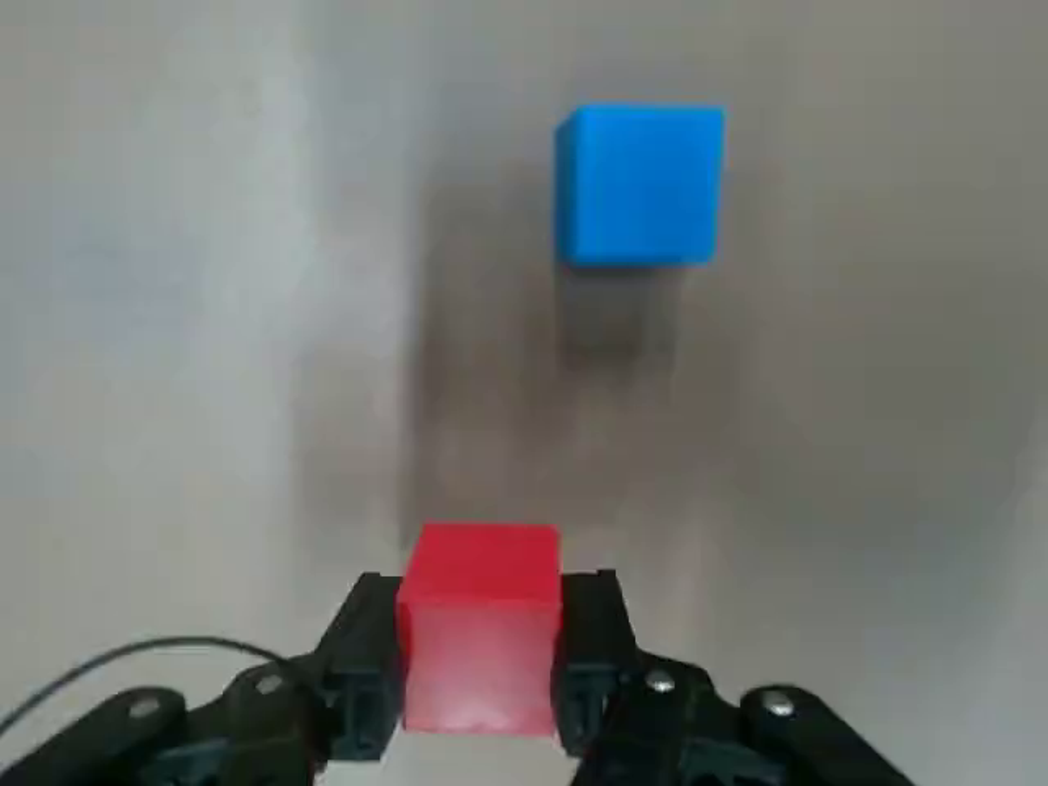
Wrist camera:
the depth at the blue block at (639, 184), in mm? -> The camera is 151 millimeters from the blue block at (639, 184).
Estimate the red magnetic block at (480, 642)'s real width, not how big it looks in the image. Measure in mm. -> Around 31 millimeters, I'd say.
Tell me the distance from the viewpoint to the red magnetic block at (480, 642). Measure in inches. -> Its depth is about 4.8 inches.
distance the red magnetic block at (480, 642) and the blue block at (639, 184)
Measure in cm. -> Around 10.9 centimeters.
